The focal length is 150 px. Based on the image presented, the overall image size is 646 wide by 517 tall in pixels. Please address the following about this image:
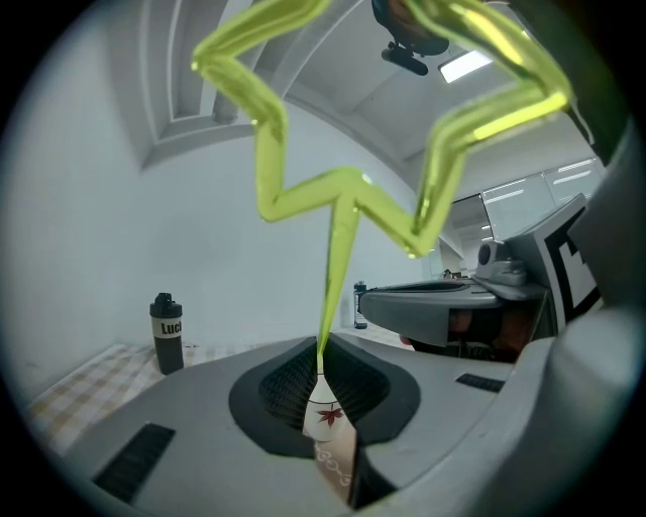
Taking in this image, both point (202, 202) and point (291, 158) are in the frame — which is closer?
point (202, 202)

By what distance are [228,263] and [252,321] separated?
0.850 ft

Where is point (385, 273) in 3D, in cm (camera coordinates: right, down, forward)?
(50.1, 12.6, 118.7)

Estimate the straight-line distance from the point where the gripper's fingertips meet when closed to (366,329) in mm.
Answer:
760

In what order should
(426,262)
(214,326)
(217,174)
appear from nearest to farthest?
(214,326) < (217,174) < (426,262)

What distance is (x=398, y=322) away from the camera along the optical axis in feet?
0.340

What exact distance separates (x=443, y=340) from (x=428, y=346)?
0.109 feet

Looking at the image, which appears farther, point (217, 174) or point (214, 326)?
point (217, 174)

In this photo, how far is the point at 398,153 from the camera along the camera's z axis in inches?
94.15

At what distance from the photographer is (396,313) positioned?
10.4cm

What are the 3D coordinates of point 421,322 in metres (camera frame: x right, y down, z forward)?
(0.067, 0.044, 0.089)

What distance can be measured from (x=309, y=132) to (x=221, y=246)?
3.352 feet

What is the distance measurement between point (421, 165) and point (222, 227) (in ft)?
11.094

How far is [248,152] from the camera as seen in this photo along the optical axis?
2.176 feet

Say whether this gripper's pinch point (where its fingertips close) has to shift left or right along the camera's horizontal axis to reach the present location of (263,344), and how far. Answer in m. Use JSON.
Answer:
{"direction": "left", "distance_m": 0.260}

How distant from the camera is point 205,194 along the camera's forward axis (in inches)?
20.78

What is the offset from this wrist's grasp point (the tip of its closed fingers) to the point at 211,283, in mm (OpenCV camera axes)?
(-439, 45, 395)

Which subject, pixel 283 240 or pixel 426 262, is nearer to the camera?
pixel 283 240

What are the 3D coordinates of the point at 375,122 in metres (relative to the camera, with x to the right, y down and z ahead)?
(0.811, -2.097, 1.831)

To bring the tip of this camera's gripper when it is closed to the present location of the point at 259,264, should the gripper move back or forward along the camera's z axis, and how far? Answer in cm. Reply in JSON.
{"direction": "forward", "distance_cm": 51.9}

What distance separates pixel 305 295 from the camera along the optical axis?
2.397 ft

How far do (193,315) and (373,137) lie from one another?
283.9 cm

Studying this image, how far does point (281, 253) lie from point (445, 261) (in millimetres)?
4807

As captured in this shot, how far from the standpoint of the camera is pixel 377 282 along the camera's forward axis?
43.18 inches

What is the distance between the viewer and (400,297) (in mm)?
103

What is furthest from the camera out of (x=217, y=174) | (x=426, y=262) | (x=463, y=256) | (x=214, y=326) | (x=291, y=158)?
(x=463, y=256)

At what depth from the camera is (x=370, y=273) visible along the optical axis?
106.9 centimetres
